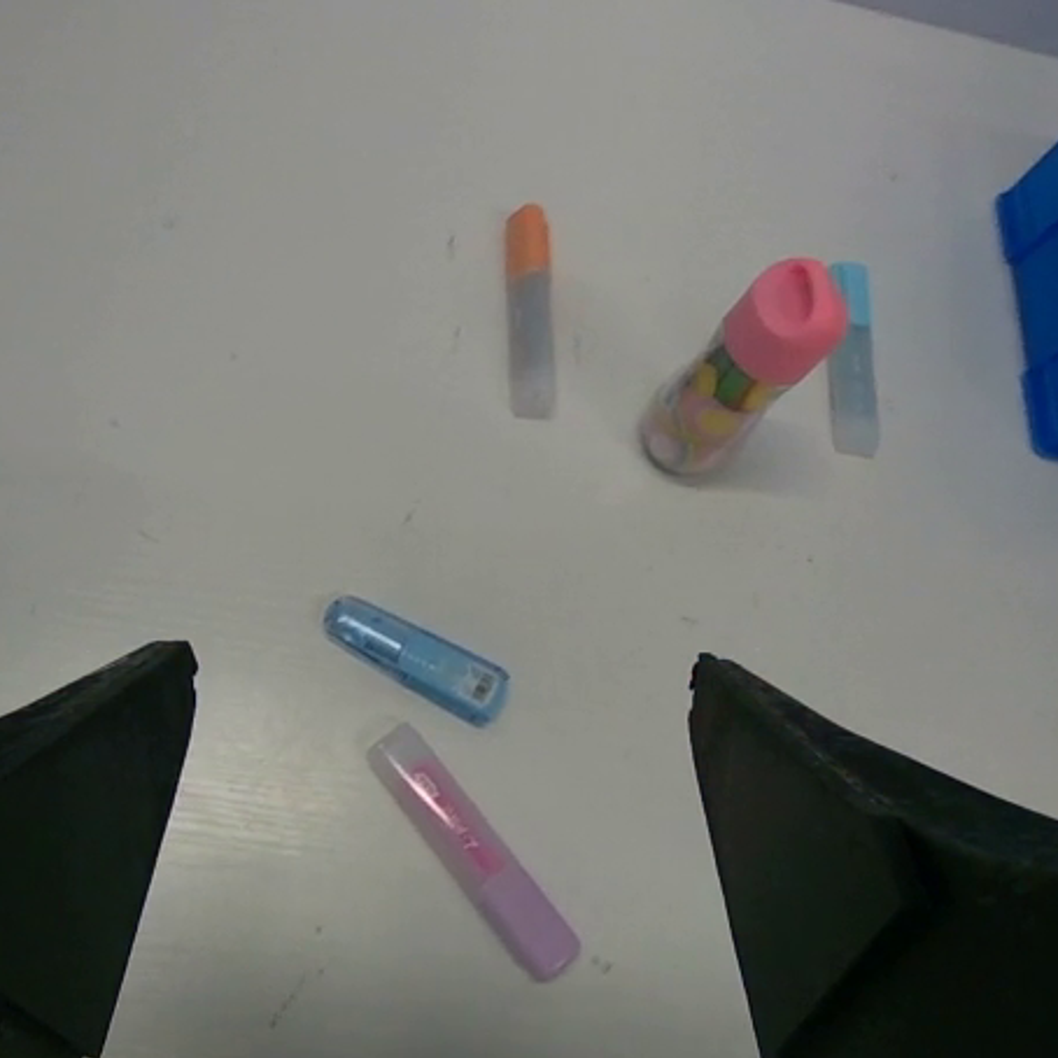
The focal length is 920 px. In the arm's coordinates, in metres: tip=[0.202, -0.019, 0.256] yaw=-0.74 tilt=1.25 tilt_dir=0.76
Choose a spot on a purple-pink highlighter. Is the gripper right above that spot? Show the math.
Purple-pink highlighter: pixel (476, 849)
Where the gripper would land: (333, 816)
Gap right in the picture ≈ 0.057 m
Gap up in the picture ≈ -0.013 m
Picture right, in the arm's axes = (cos(yaw), sin(yaw)) = (cos(-0.74), sin(-0.74)) = (0.738, -0.674)
Picture up, in the arm's axes = (-sin(yaw), cos(yaw)) = (0.674, 0.738)
Move = gap right * picture right + gap up * picture up = 0.057 * (0.738, -0.674) + (-0.013) * (0.674, 0.738) = (0.033, -0.048) m
New position = tip + move = (0.202, -0.019) + (0.033, -0.048) = (0.235, -0.067) m
Distance to move = sqrt(0.033^2 + (-0.048)^2) = 0.058 m
Lined up (within 0.02 m)? 0.058 >= 0.02, so no
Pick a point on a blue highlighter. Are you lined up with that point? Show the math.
Blue highlighter: pixel (415, 660)
Where the gripper would land: (333, 816)
Gap right in the picture ≈ 0.030 m
Gap up in the picture ≈ 0.065 m
Picture right, in the arm's axes = (cos(yaw), sin(yaw)) = (cos(-0.74), sin(-0.74)) = (0.738, -0.674)
Picture up, in the arm's axes = (-sin(yaw), cos(yaw)) = (0.674, 0.738)
Move = gap right * picture right + gap up * picture up = 0.030 * (0.738, -0.674) + 0.065 * (0.674, 0.738) = (0.066, 0.028) m
New position = tip + move = (0.202, -0.019) + (0.066, 0.028) = (0.268, 0.009) m
Distance to move = sqrt(0.066^2 + 0.028^2) = 0.072 m
Lined up (within 0.02 m)? 0.072 >= 0.02, so no
